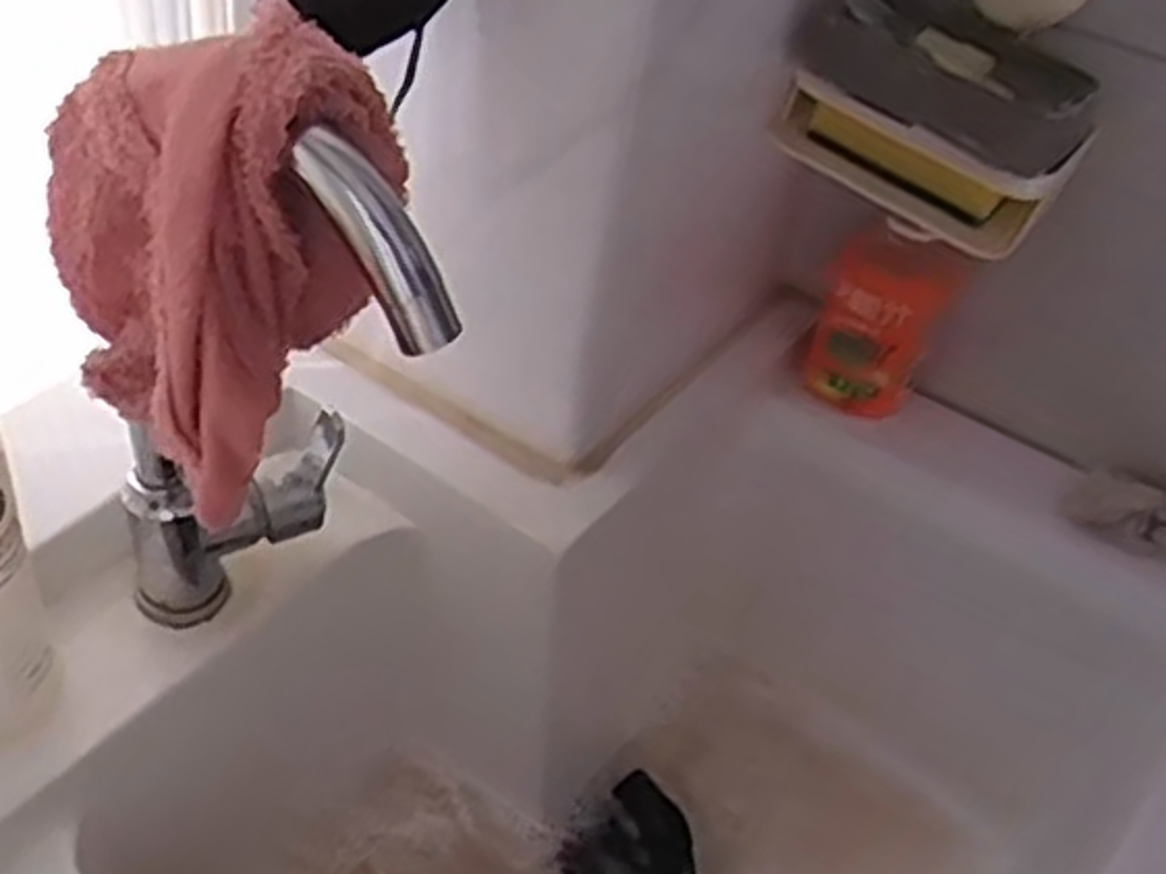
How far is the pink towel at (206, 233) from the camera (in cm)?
44.5
